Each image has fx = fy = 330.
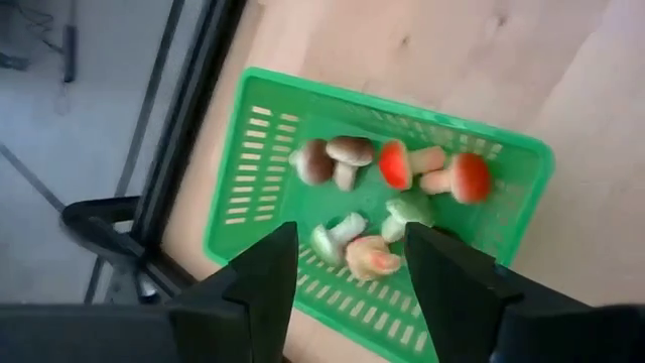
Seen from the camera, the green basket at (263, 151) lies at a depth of 20.5 cm.
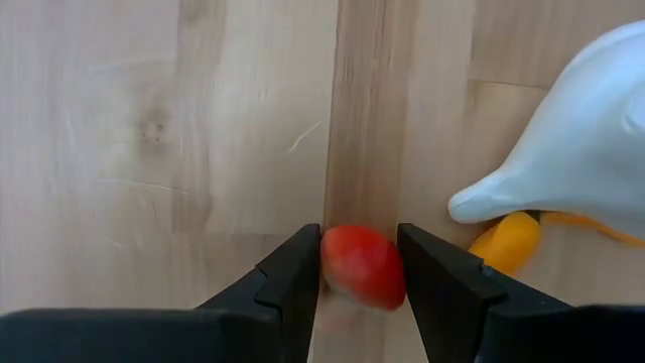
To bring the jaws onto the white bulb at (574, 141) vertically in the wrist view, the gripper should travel 3.7 cm up.
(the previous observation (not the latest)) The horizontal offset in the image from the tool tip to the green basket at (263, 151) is 4.9 cm to the left.
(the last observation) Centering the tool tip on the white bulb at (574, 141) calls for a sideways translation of 5.4 cm to the right.
